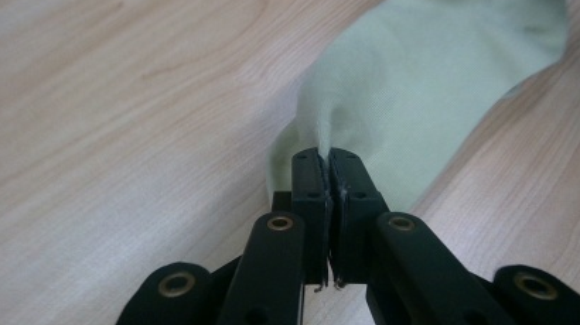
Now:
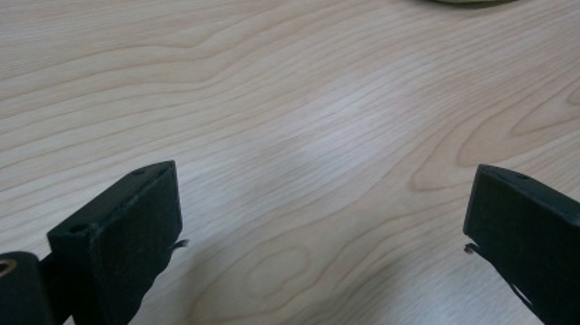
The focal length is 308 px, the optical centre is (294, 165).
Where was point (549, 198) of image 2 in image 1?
on the gripper
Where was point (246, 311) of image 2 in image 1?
out of view
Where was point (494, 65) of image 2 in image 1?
out of view
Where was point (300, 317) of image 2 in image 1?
out of view
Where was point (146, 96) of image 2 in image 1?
out of view
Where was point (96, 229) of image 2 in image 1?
on the gripper
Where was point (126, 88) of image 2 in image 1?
out of view
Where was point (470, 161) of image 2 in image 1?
out of view
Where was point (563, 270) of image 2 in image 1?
on the gripper
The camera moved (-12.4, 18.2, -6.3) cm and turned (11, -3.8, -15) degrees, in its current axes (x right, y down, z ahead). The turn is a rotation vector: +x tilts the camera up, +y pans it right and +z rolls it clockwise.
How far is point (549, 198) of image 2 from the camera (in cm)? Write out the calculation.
Match in image 1: it moves with the camera, so can't triangulate
Estimated depth ≈ 6.9 cm
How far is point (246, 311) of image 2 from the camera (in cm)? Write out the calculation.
Match in image 1: out of view, so can't triangulate
Estimated depth ≈ 10.1 cm
